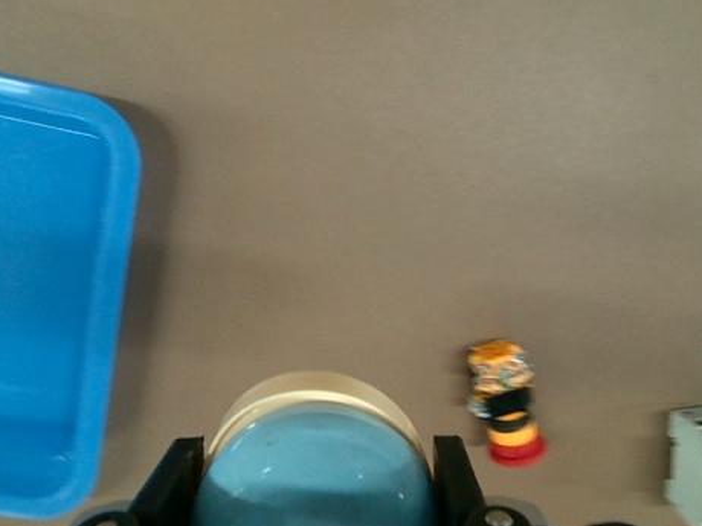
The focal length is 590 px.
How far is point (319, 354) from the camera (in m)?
0.39
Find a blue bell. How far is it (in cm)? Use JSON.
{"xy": [315, 497], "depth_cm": 12.6}
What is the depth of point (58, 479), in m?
0.37
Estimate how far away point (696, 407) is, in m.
0.42
